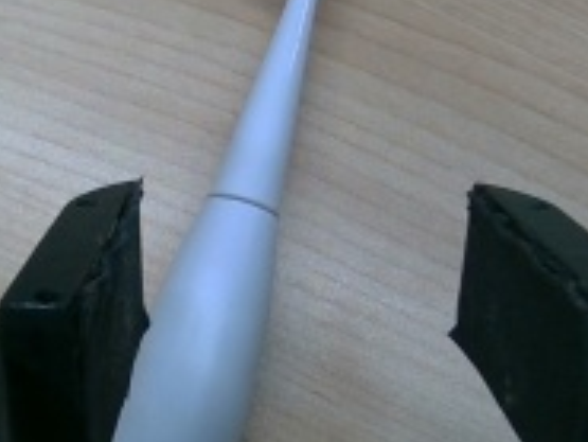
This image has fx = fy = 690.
Please tell me whether the point at x=300, y=106 or the toothbrush seen at x=224, y=240 is farther from the camera.
[A] the point at x=300, y=106 [B] the toothbrush seen at x=224, y=240
Answer: A
Tell me the distance from the viewpoint to the point at x=144, y=440.
[A] 277 millimetres [B] 189 millimetres [C] 129 millimetres [D] 88 millimetres
Answer: C
The point at x=144, y=440 and the toothbrush seen at x=224, y=240: distance?
[A] 88 millimetres [B] 41 millimetres [C] 19 millimetres
Answer: B
What's the distance from my viewpoint to the point at x=303, y=236?
[A] 260 millimetres [B] 161 millimetres
Answer: B
